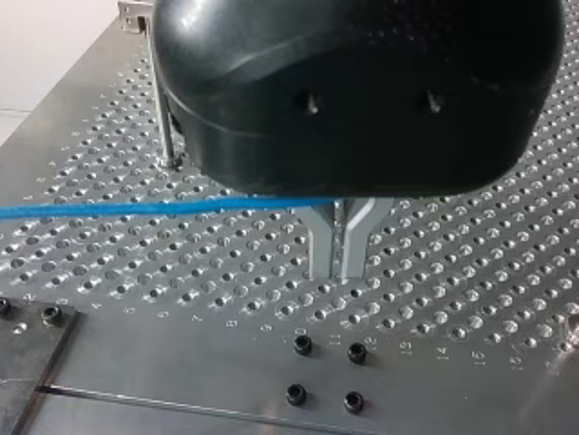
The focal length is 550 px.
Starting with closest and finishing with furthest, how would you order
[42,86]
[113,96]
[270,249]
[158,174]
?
[270,249], [158,174], [113,96], [42,86]

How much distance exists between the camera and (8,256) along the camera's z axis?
34.9cm

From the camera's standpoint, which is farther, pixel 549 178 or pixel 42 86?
pixel 42 86

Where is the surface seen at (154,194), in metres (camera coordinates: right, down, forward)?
(-0.099, -0.017, 0.404)

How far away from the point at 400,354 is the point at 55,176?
0.913ft

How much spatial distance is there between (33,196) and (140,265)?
0.106 meters

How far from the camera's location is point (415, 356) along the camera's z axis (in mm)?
304

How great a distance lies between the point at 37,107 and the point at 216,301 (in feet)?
0.880

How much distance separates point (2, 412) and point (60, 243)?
4.79 inches

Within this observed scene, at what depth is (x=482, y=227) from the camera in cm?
38.5

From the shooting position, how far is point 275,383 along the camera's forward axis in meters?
0.289

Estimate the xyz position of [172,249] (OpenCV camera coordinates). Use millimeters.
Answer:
(-77, 21, 361)

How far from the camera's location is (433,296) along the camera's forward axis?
33.6 centimetres

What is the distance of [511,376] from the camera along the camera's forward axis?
29.7cm

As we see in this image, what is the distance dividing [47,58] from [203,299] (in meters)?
1.489

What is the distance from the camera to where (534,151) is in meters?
0.455

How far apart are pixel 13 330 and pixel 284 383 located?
5.96 inches

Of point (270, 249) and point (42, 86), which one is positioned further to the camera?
point (42, 86)

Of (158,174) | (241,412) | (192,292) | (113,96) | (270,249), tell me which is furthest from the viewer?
(113,96)

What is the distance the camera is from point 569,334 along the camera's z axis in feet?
1.034

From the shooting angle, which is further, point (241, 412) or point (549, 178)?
point (549, 178)

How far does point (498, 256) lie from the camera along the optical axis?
0.368 metres

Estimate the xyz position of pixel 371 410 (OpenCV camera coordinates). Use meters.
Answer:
(0.042, 0.098, 0.279)
